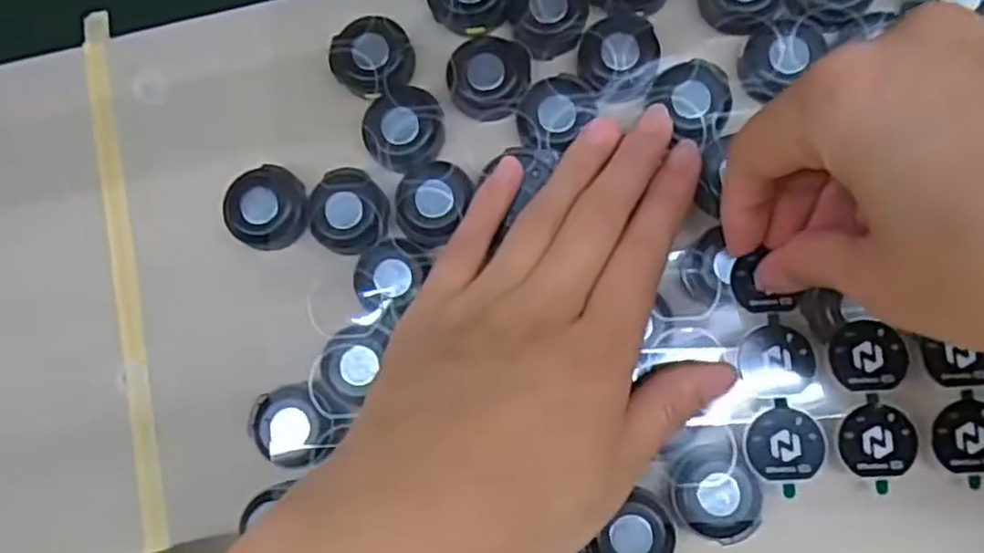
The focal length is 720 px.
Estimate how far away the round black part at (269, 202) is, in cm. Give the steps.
Edge pixels: (265, 164), (265, 250)
Physical size ~ 3.2 cm
Size in the image = 250 - 164 = 86 px
Distance from the camera = focal length * physical size / size in the image = 720 * 3.2 / 86 = 26.8 cm
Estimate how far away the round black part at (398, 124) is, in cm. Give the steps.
Edge pixels: (404, 85), (404, 172)
Physical size ~ 3.3 cm
Size in the image = 172 - 85 = 87 px
Distance from the camera = focal length * physical size / size in the image = 720 * 3.3 / 87 = 27.3 cm
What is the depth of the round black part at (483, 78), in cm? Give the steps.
Edge pixels: (488, 35), (488, 121)
Physical size ~ 3.2 cm
Size in the image = 121 - 35 = 86 px
Distance from the camera = focal length * physical size / size in the image = 720 * 3.2 / 86 = 26.8 cm
